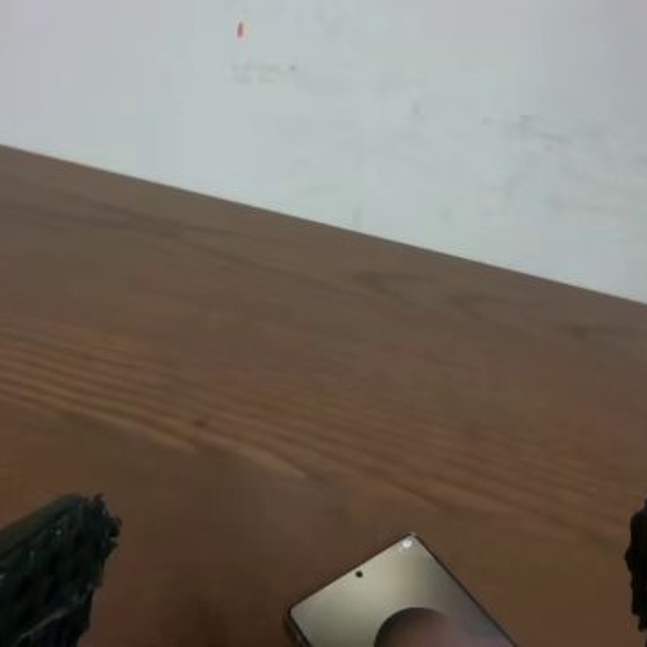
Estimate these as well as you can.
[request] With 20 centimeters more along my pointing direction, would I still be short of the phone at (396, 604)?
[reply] no
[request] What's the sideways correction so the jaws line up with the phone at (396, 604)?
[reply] 12 millimeters to the right.
